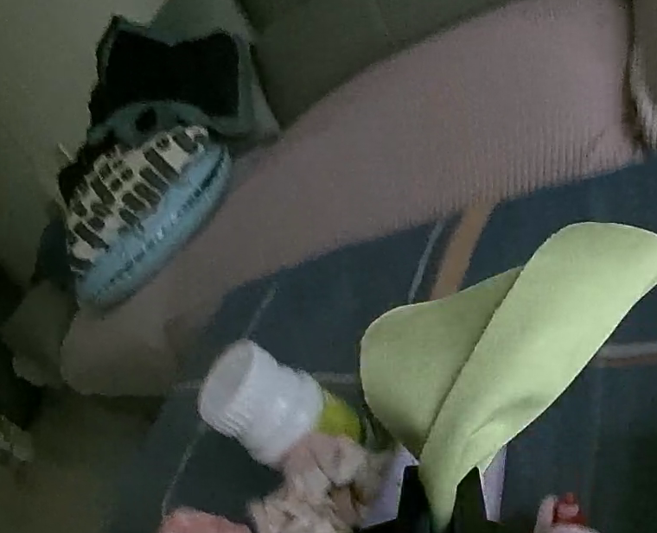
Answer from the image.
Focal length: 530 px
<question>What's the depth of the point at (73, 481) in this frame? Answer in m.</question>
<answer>Somewhere near 2.18 metres.</answer>
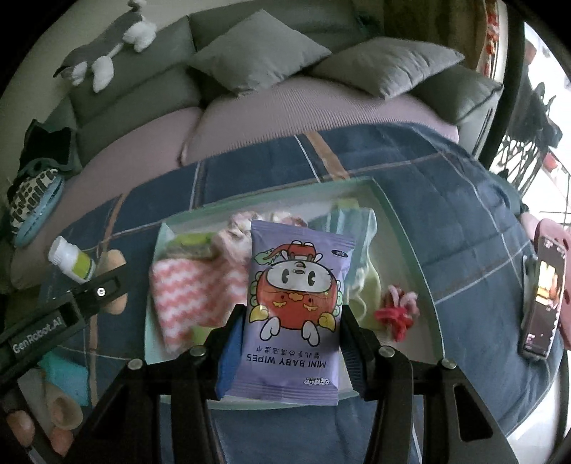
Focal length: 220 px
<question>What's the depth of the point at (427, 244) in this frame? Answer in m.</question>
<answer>Somewhere near 0.22 metres.</answer>
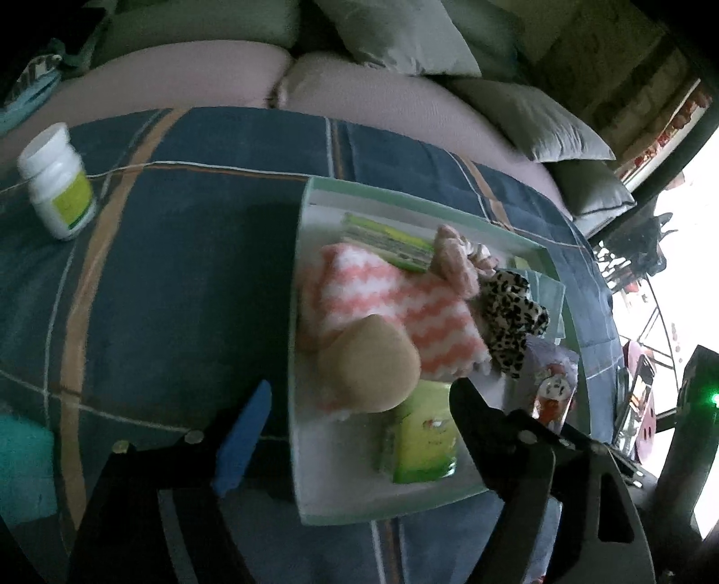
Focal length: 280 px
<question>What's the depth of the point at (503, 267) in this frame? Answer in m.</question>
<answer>Somewhere near 0.27 metres.</answer>
